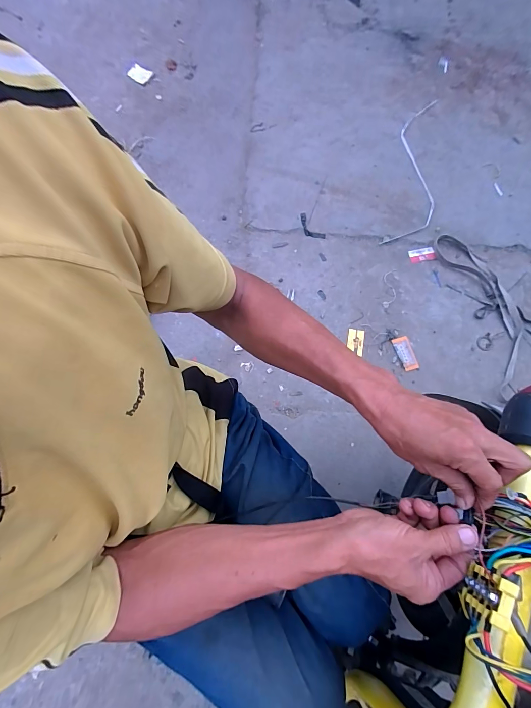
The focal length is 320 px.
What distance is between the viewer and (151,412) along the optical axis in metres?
0.296

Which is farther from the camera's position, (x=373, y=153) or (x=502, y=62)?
(x=502, y=62)

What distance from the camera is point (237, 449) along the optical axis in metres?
0.504

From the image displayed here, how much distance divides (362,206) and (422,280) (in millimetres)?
338

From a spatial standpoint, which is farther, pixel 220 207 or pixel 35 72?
pixel 220 207

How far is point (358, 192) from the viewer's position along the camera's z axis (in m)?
1.148

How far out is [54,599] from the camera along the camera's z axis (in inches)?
9.94

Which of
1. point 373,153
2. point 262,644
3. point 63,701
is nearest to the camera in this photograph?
point 262,644

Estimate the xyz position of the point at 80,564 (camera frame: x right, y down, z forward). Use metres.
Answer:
(-0.155, 0.179, 0.263)

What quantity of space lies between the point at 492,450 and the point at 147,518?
36.1cm

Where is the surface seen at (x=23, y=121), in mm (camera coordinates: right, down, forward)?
(-123, -117, 179)

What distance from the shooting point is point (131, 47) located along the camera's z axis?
133.2 centimetres

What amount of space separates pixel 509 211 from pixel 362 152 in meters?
0.555

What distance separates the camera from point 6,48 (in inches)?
7.07

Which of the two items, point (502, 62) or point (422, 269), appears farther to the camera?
point (502, 62)

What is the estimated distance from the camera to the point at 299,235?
1104 mm

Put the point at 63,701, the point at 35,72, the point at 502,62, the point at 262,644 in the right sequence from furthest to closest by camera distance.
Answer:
the point at 502,62 > the point at 63,701 > the point at 262,644 > the point at 35,72

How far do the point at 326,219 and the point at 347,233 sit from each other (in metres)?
0.087

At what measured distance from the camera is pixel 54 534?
229 mm

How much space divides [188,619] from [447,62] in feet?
6.212

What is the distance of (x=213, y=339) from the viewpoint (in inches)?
39.47

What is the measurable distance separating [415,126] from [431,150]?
0.114 meters

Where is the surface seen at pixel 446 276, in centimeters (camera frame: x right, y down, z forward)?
(60.9, -25.0, 105.0)
